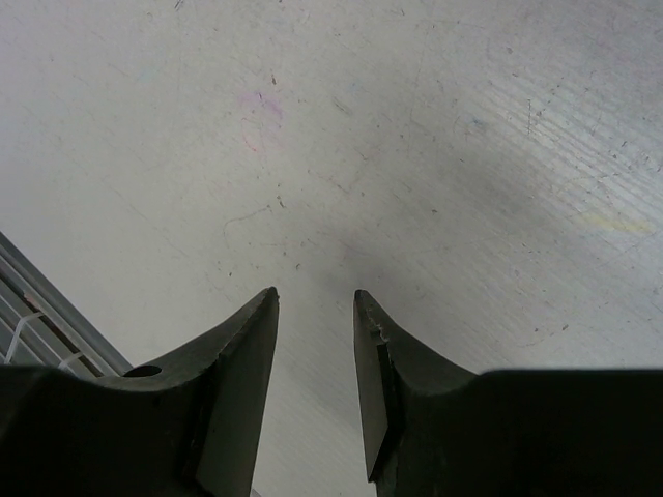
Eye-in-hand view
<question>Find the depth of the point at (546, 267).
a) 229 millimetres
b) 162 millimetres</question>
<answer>b</answer>
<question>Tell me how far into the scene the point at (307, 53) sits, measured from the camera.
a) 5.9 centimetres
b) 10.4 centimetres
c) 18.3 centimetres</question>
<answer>c</answer>
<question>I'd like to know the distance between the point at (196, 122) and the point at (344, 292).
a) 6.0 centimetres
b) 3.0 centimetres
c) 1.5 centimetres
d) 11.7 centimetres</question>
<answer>d</answer>
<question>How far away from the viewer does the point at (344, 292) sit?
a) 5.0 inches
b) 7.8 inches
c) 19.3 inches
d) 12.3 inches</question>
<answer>b</answer>
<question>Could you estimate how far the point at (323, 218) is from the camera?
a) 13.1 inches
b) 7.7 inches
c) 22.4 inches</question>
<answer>b</answer>
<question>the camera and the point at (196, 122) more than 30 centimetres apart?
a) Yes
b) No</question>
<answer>b</answer>
